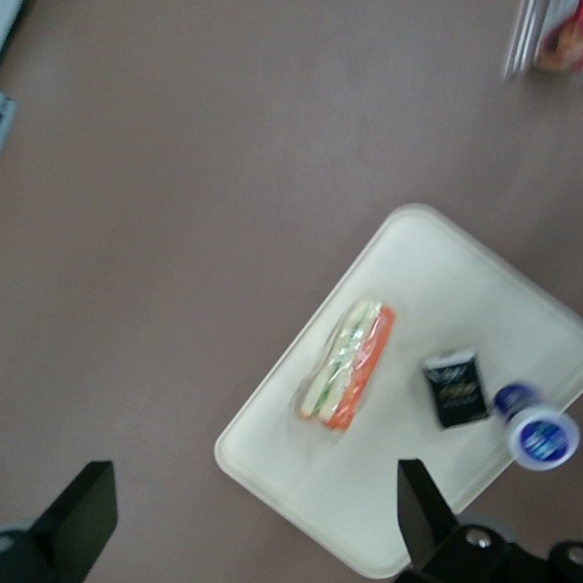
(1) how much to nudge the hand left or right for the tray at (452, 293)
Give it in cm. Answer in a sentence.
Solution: For the fingers to line up with the tray at (452, 293), the hand should shift 17 cm right.
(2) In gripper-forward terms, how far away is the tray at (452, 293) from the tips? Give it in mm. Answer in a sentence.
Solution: In the gripper's forward direction, the gap from the tips to the tray at (452, 293) measures 345 mm.
